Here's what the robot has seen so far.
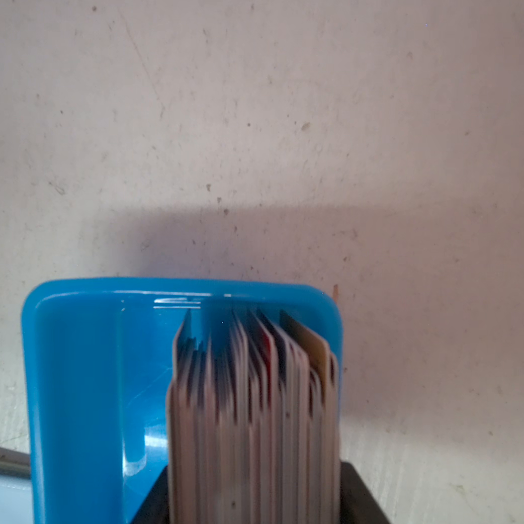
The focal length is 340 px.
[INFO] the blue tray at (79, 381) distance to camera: 0.11 m
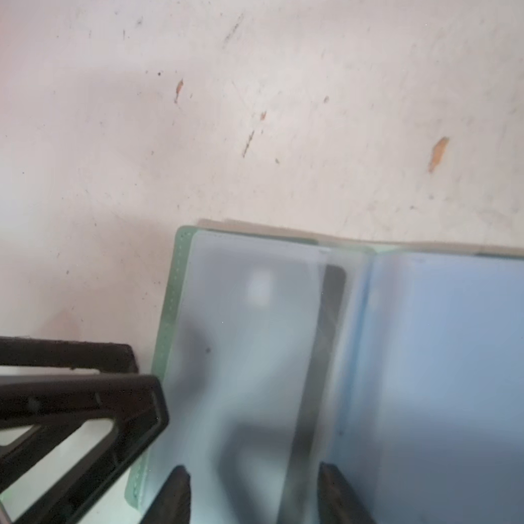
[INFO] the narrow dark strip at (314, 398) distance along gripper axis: 0.01 m
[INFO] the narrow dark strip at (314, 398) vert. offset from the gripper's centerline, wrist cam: up: 0.02 m
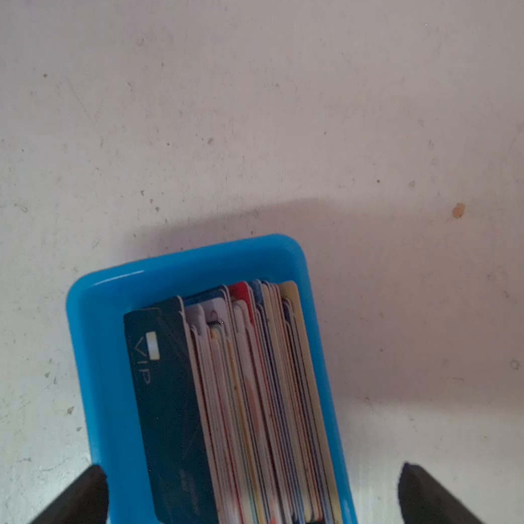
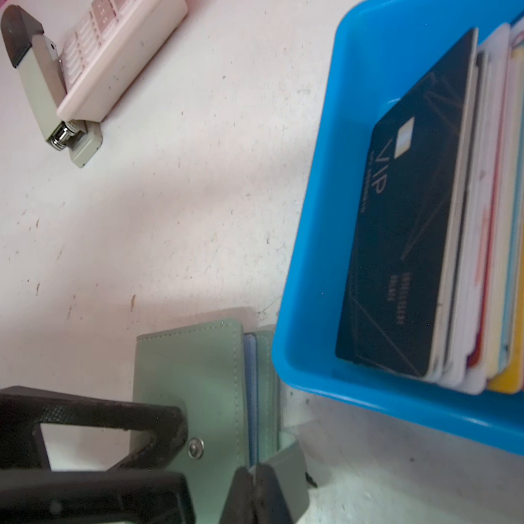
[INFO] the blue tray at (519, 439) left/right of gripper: right
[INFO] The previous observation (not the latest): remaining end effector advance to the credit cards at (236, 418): 0.03 m
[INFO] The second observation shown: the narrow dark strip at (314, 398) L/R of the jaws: right
